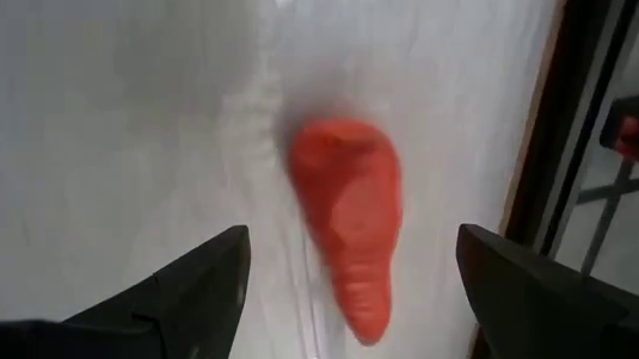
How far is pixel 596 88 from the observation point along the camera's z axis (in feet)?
0.55

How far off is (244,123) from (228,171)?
0.77 inches

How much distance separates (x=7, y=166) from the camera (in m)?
0.12

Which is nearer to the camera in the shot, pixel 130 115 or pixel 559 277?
pixel 559 277

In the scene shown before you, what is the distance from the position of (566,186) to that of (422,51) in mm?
108

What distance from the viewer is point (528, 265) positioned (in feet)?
0.26

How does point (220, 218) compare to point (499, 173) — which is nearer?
point (220, 218)

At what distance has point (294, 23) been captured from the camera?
0.417 ft

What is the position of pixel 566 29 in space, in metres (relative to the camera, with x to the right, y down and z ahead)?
(0.100, -0.061, 0.156)

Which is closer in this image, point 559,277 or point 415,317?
point 559,277

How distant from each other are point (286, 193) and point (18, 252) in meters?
0.10

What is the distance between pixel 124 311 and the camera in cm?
6.1

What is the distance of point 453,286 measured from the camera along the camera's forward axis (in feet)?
0.70

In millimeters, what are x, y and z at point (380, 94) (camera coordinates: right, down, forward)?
(23, -32, 148)

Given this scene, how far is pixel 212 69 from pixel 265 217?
2.47 inches

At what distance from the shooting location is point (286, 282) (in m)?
0.18

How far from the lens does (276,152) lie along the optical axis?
0.15 metres

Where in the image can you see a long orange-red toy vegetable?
[348,218]
